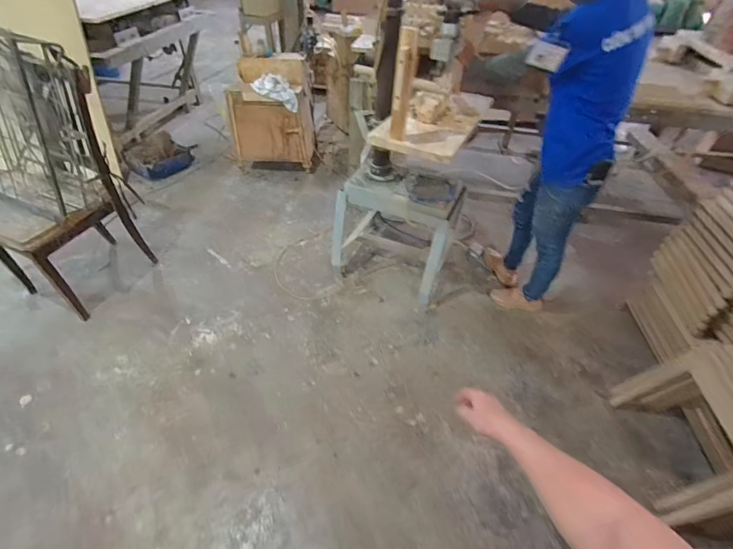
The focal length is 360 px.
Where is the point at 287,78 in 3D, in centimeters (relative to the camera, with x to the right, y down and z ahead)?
(-50.5, -124.9, 229.9)

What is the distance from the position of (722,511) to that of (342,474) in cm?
125.4

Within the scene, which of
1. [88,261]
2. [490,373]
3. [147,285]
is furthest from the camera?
[88,261]

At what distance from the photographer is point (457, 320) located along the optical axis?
1.769 m

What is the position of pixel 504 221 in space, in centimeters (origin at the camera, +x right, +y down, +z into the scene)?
(90.0, -34.5, 234.8)

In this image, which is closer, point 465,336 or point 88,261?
point 465,336

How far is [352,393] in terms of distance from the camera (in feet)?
4.925

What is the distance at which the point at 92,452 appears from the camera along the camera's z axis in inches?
52.33

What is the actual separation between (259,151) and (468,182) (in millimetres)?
1503

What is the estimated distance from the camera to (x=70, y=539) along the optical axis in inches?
44.33

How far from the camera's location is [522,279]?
1928 mm

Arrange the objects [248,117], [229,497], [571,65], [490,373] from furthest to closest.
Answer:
1. [248,117]
2. [490,373]
3. [229,497]
4. [571,65]

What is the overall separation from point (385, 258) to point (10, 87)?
1780 millimetres

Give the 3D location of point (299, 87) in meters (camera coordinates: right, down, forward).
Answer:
(-0.436, -1.221, 2.349)

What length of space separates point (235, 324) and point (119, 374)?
510 millimetres

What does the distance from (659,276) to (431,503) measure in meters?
1.359

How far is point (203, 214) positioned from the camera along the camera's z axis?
2.349 metres

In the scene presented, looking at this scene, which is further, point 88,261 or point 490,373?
point 88,261

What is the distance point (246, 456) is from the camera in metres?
1.325

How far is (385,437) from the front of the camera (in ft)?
4.557

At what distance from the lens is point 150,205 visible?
2.375 meters

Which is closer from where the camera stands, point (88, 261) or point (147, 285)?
point (147, 285)

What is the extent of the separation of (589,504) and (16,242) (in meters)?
1.895
